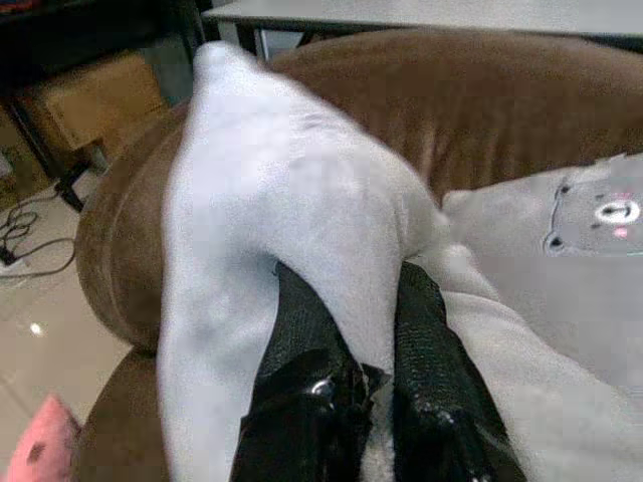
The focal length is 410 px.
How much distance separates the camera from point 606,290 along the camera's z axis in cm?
30.4

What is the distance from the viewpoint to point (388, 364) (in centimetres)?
6.0

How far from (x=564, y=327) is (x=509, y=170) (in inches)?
9.41

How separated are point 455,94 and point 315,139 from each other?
1.541 feet

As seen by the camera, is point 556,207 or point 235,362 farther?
point 556,207

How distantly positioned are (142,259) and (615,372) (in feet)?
1.71

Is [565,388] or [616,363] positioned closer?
[565,388]

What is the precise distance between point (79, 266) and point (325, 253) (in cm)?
59.6

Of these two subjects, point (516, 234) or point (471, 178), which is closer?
point (516, 234)

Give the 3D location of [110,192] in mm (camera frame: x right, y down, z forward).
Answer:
(-291, -62, 554)

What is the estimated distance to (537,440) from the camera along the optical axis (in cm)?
7.7

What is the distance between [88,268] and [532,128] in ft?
1.95

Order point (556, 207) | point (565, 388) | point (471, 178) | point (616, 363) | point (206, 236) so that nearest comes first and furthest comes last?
1. point (565, 388)
2. point (206, 236)
3. point (616, 363)
4. point (556, 207)
5. point (471, 178)

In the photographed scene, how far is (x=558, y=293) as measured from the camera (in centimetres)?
32.1

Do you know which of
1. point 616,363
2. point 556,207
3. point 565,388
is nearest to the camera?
point 565,388

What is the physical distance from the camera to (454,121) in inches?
20.44

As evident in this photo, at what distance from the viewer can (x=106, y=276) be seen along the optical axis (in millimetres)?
544

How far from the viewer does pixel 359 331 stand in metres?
0.06

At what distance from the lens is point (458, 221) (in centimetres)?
45.0

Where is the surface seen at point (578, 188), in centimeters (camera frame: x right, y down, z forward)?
(21.8, -4.3, 35.1)

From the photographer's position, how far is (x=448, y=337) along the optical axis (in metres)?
0.06

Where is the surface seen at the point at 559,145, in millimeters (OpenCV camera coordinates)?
(266, -106, 464)

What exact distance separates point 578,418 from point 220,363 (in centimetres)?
8.3
